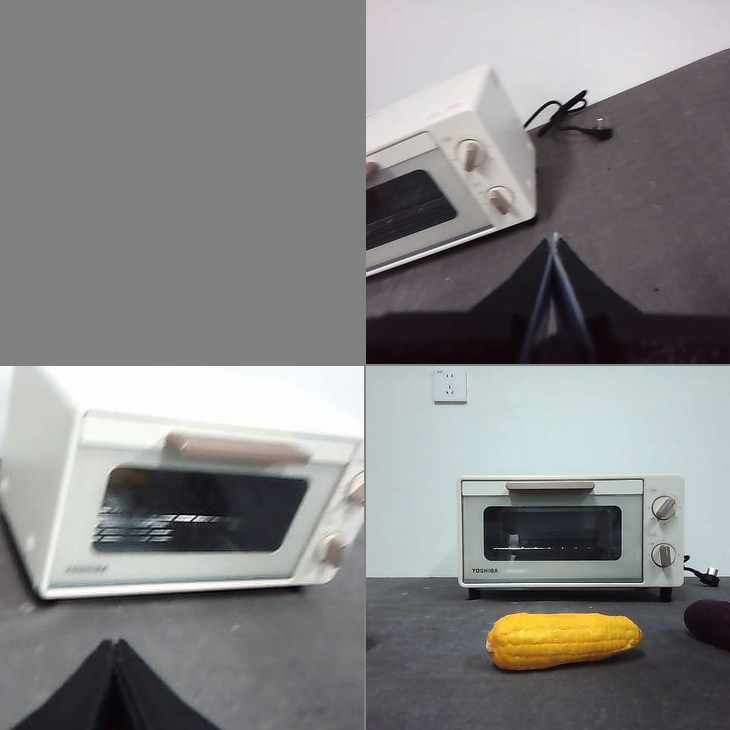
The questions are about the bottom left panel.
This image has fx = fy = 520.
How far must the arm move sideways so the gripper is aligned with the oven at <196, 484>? 73 millimeters to the right.
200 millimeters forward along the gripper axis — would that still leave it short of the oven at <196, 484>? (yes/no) Yes.
